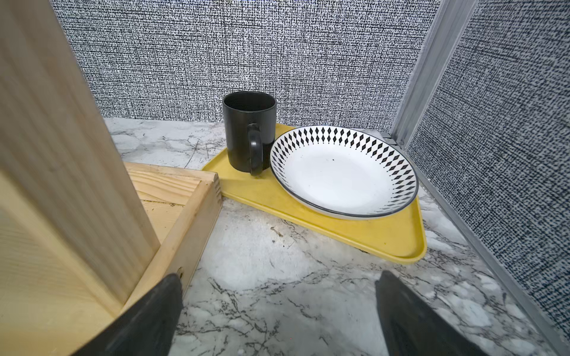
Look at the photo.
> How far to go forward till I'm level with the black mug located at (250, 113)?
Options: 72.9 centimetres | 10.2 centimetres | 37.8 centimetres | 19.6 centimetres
19.6 centimetres
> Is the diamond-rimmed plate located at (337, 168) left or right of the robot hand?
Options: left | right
right
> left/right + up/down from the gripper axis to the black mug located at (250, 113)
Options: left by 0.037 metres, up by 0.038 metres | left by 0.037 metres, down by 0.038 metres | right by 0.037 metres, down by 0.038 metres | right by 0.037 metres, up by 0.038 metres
left by 0.037 metres, up by 0.038 metres
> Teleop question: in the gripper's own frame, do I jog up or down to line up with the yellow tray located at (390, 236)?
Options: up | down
down
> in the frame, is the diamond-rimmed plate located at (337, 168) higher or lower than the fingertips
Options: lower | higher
higher
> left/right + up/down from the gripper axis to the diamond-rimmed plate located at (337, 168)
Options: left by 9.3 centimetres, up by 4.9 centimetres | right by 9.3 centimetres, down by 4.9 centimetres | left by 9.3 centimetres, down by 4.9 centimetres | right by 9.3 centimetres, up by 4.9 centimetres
right by 9.3 centimetres, down by 4.9 centimetres
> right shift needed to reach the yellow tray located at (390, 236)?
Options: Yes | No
Yes
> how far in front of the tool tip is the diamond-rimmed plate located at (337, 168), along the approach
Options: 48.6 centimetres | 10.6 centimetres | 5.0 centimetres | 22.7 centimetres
22.7 centimetres
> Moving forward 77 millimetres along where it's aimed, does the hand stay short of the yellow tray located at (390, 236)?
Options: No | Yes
Yes
